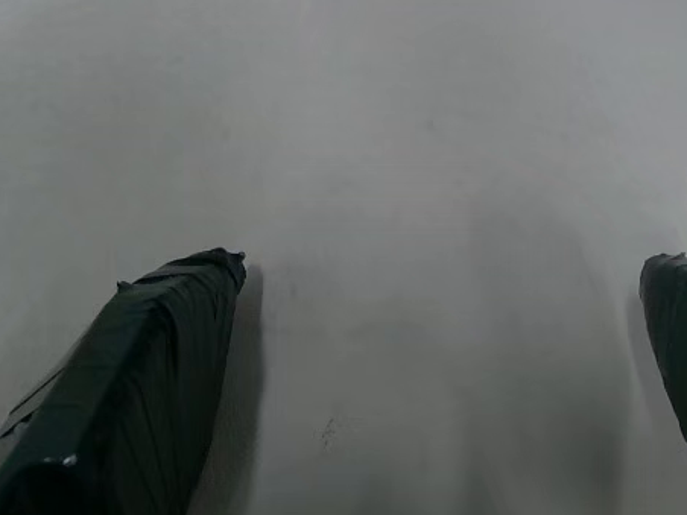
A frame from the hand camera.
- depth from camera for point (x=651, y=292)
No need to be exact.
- 9 centimeters or so.
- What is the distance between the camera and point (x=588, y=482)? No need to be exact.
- 9 centimeters from the camera.
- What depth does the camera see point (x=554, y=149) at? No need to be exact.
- Maybe 14 centimeters.
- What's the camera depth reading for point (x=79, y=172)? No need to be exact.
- Looks like 13 centimeters.
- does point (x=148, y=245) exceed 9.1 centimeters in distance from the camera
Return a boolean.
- true
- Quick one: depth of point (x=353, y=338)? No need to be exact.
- About 10 centimeters.
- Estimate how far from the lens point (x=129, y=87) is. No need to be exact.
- Around 14 centimeters.
